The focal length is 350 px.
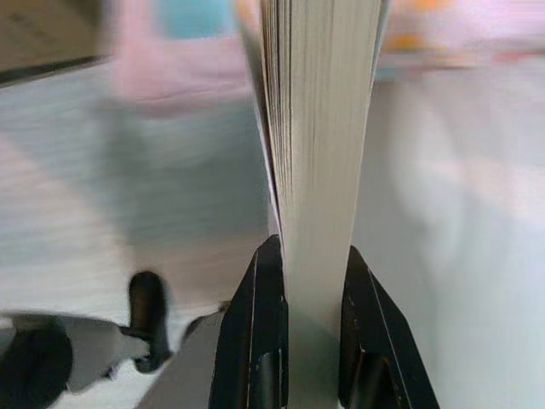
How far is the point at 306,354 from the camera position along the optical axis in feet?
0.254

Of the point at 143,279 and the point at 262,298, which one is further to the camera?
the point at 143,279

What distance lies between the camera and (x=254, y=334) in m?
0.066

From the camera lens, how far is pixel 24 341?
0.352 metres

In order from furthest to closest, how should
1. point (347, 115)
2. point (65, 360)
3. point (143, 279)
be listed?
point (143, 279) → point (65, 360) → point (347, 115)

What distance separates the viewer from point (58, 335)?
38.8 cm

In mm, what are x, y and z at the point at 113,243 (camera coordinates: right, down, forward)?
(-327, 89, 703)

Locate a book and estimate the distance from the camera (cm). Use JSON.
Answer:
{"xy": [318, 128], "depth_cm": 6.4}

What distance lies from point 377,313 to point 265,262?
0.027 m

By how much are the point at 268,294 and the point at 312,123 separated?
0.036m

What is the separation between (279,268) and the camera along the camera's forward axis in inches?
3.12

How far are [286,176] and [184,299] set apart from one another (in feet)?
2.180

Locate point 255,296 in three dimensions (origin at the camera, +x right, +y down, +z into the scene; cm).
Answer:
(-0.4, 2.0, 7.3)

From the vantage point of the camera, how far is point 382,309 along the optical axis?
0.071 m

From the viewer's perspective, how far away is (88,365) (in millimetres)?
430

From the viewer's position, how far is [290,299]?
7.4cm

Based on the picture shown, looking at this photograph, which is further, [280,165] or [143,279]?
[143,279]
